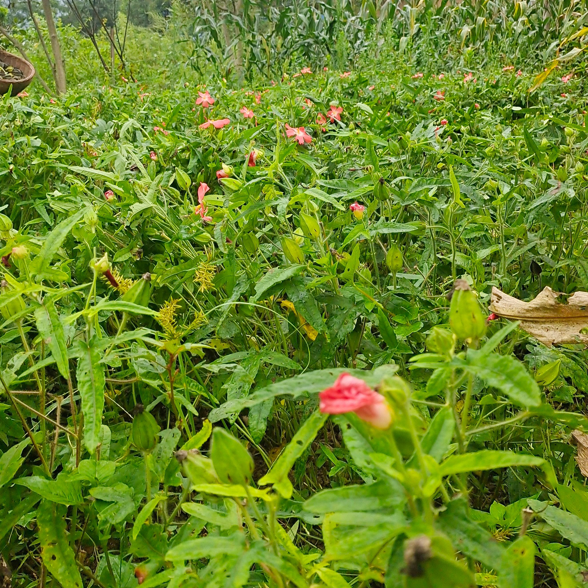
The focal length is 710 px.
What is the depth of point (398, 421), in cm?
41.5
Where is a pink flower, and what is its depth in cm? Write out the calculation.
Pixel: (355, 401)
Endpoints: (325, 389), (391, 415)
Apparent size = √((391 - 325)² + (415 - 389)²) = 71 px
Actual size ≈ 3.9 cm
Distance from the camera = focal length · actual size / apparent size = 710 · 3.9 / 71 = 39.0 cm
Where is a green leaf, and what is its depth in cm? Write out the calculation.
Pixel: (298, 387)
Endpoints: (209, 414), (394, 364)
Apparent size = √((394 - 209)² + (414 - 364)²) = 192 px
Actual size ≈ 12.3 cm
Distance from the camera = focal length · actual size / apparent size = 710 · 12.3 / 192 = 45.5 cm
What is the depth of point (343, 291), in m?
0.836
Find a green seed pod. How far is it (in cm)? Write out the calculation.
Pixel: (466, 313)
Endpoints: (459, 278), (471, 343)
Apparent size = √((471 - 459)² + (343 - 278)²) = 66 px
Actual size ≈ 4.5 cm
Distance from the camera = focal length · actual size / apparent size = 710 · 4.5 / 66 = 48.4 cm
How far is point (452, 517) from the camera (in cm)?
42.9
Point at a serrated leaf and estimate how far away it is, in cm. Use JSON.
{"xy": [57, 548], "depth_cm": 60.6}
